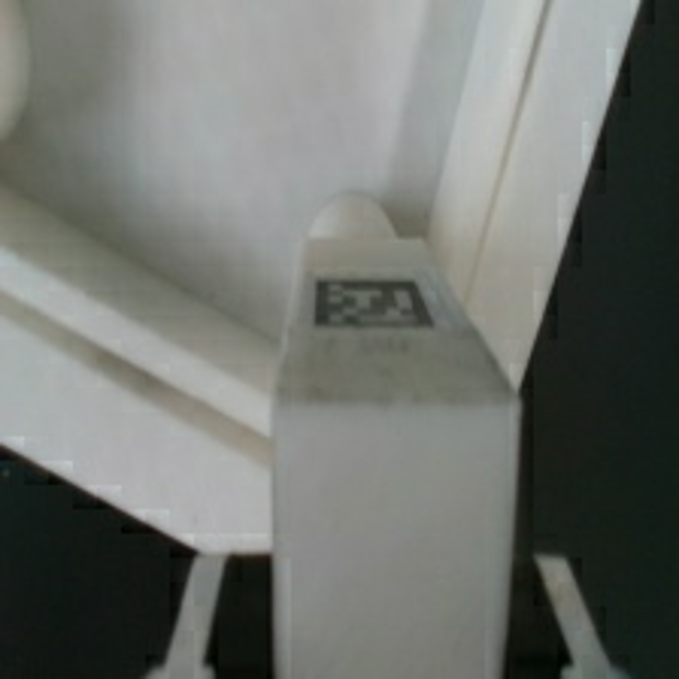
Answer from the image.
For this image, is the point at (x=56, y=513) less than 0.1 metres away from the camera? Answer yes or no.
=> no
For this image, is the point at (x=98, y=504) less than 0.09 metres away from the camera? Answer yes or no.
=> no
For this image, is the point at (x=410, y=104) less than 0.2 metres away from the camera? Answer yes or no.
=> yes
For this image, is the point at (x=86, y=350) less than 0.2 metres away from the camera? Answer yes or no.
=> yes
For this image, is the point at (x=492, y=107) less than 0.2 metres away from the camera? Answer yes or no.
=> yes
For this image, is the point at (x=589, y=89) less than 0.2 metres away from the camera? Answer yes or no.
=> yes
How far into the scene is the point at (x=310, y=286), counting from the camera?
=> The camera sees the point at (x=310, y=286) at a depth of 0.085 metres.
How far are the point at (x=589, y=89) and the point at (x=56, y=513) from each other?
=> Between the point at (x=589, y=89) and the point at (x=56, y=513), the distance is 0.175 metres.
